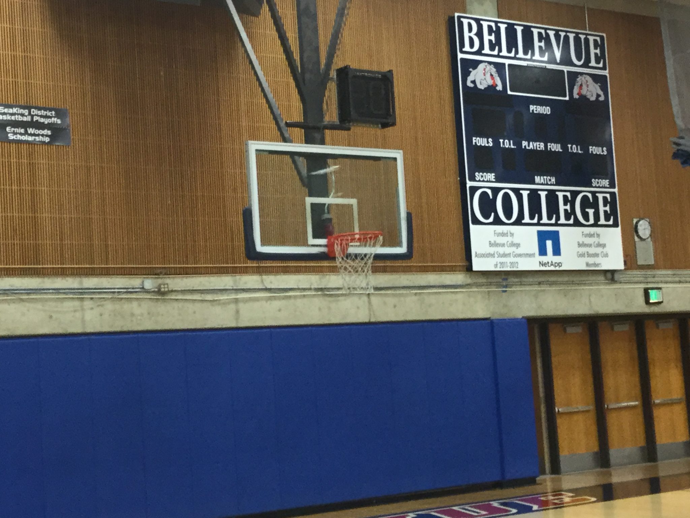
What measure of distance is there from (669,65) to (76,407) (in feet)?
29.0

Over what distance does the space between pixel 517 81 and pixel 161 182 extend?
17.7ft

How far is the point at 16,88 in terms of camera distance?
32.3 feet

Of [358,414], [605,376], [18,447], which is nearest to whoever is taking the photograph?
[18,447]

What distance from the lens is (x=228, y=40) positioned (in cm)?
1115

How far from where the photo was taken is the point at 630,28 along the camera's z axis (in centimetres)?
1434

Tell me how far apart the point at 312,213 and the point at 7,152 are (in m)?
3.45

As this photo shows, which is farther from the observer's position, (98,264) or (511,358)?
(511,358)

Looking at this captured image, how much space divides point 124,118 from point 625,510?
23.2ft

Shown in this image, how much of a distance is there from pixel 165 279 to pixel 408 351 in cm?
332

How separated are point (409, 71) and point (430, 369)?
4085 millimetres

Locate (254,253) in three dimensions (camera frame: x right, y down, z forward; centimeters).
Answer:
(-89, -5, 879)

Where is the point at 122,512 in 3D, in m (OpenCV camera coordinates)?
(-2.39, 2.72, 9.70)

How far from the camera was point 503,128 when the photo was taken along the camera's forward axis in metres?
12.7

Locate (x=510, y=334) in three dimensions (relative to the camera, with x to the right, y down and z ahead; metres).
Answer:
(2.28, 1.03, 12.43)

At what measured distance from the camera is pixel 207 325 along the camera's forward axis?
10.5m

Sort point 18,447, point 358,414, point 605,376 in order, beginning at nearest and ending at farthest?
point 18,447
point 358,414
point 605,376

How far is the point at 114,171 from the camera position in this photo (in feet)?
33.8

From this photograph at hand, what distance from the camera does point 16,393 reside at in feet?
30.4

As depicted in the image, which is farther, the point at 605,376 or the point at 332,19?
the point at 605,376

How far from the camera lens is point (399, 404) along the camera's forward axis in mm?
11594

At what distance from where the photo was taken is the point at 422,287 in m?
12.1

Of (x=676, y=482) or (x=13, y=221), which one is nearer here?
(x=13, y=221)
